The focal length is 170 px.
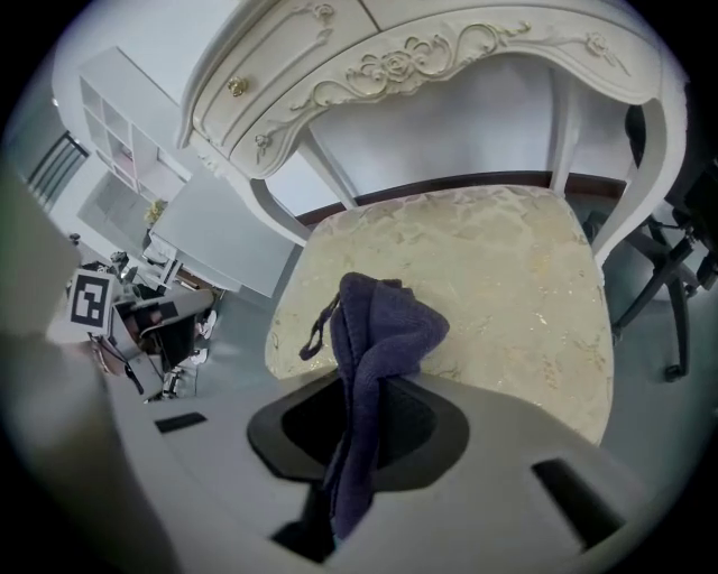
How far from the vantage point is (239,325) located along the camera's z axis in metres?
1.083

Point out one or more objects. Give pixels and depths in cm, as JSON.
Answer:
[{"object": "dark purple cloth", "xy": [376, 349], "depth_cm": 8.7}, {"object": "seat", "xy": [493, 280], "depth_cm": 10.4}]

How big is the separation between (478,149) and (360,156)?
0.482 m

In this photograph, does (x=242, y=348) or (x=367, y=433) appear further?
(x=242, y=348)

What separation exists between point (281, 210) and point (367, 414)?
549mm

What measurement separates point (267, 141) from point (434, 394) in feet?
1.292

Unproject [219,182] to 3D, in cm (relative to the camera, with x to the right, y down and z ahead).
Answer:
(-77.5, -53.3, 67.3)

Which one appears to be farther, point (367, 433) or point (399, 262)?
point (399, 262)

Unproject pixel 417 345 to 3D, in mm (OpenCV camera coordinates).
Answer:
(30, 36, 86)

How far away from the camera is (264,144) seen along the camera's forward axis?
228 millimetres

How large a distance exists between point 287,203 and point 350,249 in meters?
1.079

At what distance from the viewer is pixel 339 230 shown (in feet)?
0.707

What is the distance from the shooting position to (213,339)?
4.047ft

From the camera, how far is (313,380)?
0.263ft

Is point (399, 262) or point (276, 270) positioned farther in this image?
point (276, 270)

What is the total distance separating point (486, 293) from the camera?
0.340ft

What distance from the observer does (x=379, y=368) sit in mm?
82

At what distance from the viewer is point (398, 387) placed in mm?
73
